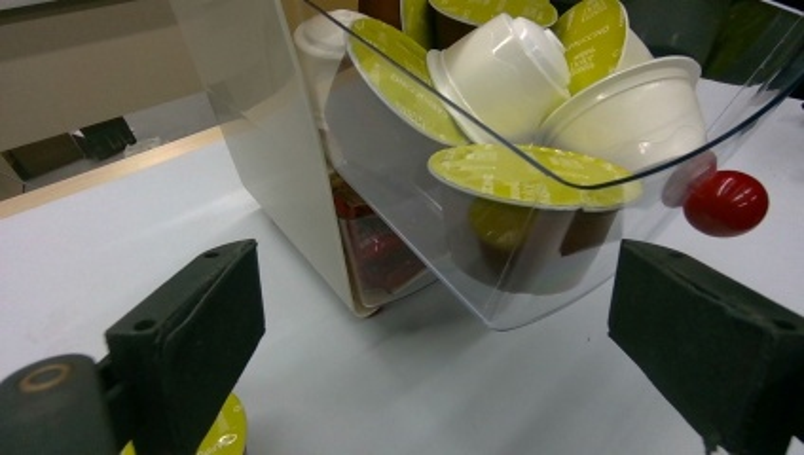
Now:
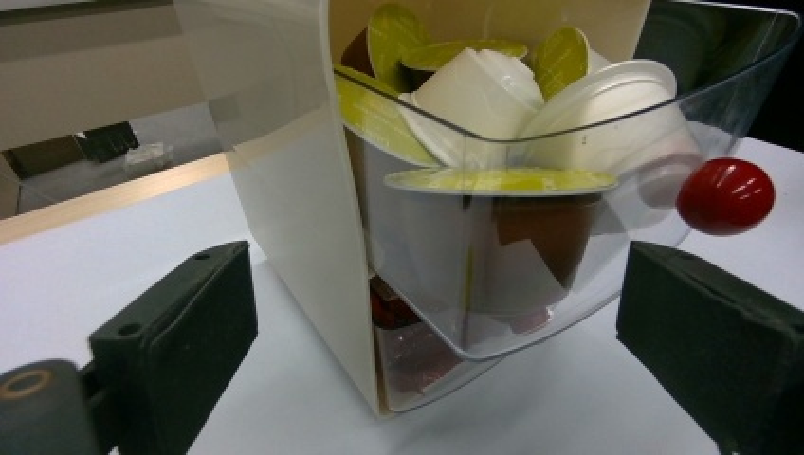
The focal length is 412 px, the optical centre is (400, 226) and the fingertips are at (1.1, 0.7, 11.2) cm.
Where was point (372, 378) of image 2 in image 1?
[343, 271]
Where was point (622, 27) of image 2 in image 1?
out of view
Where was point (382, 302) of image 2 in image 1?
[347, 205]
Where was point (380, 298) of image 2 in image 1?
[346, 202]
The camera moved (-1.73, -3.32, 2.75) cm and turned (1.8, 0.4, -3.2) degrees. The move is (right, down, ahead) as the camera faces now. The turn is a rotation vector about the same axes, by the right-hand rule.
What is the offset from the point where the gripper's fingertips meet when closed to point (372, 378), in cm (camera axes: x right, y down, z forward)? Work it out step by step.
In image 1: (343, 271)
Lens distortion: small
Corrected for the turn = (343, 271) rotated by (-1.8, -0.4, 3.2) degrees = (337, 281)
Disparity in y = 281 − 378 = -97 px
Pixels from centre = 281 − 226 = 55 px
Depth = (focal length × move down − pixels from centre × move ahead) ÷ disparity = (412 × (-3.32) − 55 × 2.75) ÷ (-97) = (-1367.84 − 151.25) ÷ (-97) = -1519.09 ÷ (-97) = 15.7 cm
Right of the camera = (x − centre x) × depth ÷ focal length = (372 − 400) × 15.7 ÷ 412 = -1.1 cm
Down from the camera = (y − centre y) × depth ÷ focal length = (378 − 226) × 15.7 ÷ 412 = 5.8 cm
Offset = (right, down, depth) − fingertips = (-1.1, 5.8, 15.7) − (1.1, 0.7, 11.2) = (-2.2, 5.1, 4.5) cm
If I closed now, would that point be between the fingertips? no
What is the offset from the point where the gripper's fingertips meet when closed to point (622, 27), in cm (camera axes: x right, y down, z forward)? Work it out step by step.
In image 1: out of view, so can't triangulate
Depth ≈ 15.1 cm
Right of the camera ≈ 8.3 cm
Down from the camera ≈ -7.4 cm
Offset = (right, down, depth) − fingertips = (8.3, -7.4, 15.1) − (1.1, 0.7, 11.2) = (7.2, -8.1, 3.9) cm
If I closed now, would that point be between the fingertips? no
